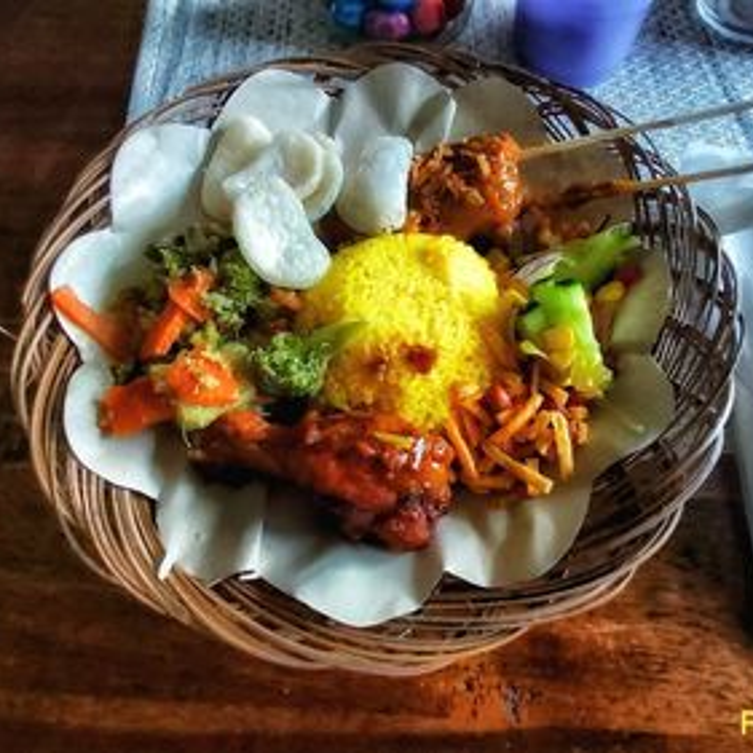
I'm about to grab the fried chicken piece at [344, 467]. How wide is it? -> About 3.7cm
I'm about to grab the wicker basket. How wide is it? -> About 22.4cm
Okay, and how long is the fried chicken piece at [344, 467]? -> About 8.6cm
